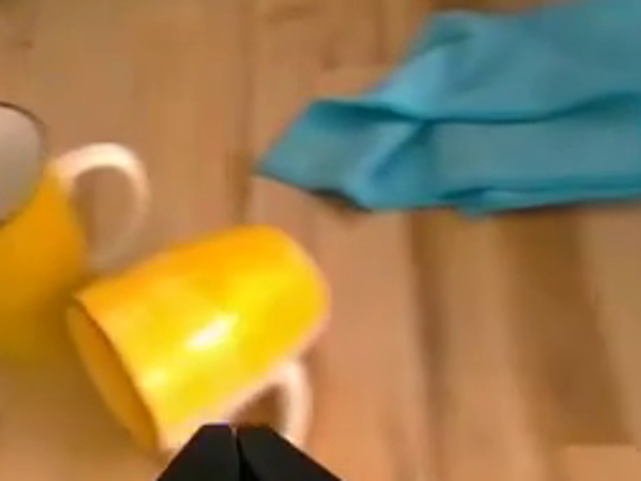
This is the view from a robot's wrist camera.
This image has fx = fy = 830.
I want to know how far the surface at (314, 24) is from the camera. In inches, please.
23.3
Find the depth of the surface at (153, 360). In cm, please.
32.5
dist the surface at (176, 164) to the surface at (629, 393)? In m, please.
0.286
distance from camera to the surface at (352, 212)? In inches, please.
19.0
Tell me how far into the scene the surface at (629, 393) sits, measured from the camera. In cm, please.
40.0
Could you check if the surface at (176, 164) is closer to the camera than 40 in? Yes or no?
Yes
